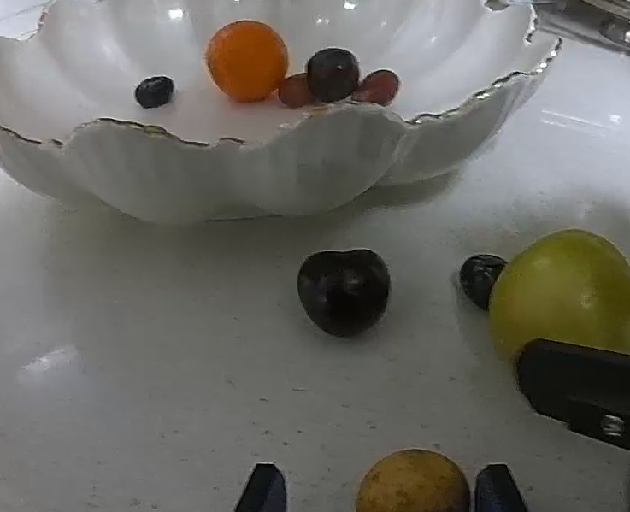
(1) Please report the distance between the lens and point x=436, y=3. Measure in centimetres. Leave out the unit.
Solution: 30.0
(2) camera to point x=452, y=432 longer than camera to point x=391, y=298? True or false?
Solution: False
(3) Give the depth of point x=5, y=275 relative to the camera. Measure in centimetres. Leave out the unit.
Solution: 19.7
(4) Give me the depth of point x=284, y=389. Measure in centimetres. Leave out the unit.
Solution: 15.3
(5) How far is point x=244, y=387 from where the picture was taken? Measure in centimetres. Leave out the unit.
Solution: 15.4
